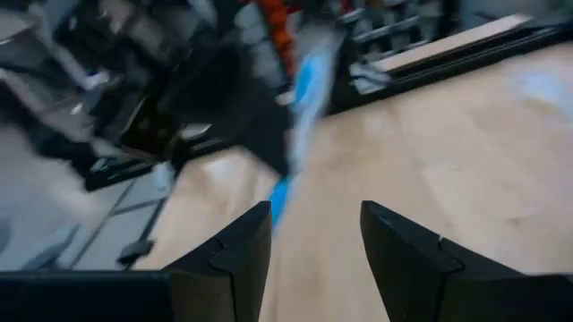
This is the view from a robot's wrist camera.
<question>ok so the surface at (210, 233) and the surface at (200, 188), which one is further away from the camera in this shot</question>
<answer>the surface at (200, 188)</answer>
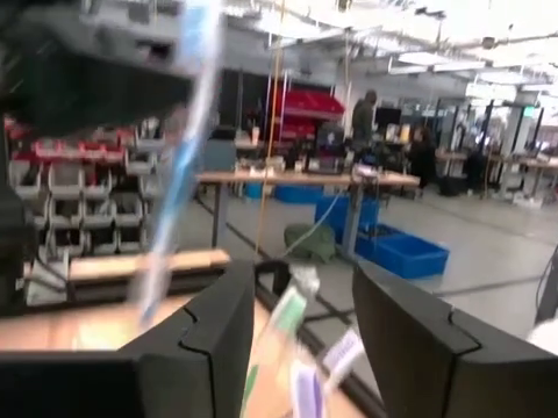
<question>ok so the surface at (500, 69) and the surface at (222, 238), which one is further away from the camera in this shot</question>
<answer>the surface at (500, 69)</answer>
